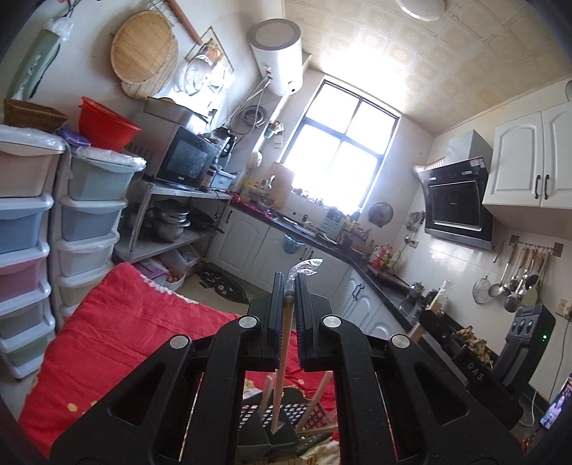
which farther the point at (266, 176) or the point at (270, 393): the point at (266, 176)
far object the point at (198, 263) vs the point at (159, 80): the point at (198, 263)
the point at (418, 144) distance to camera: 8 ft
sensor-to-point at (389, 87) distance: 7 ft
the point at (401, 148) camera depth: 8 ft
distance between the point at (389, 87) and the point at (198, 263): 9 ft
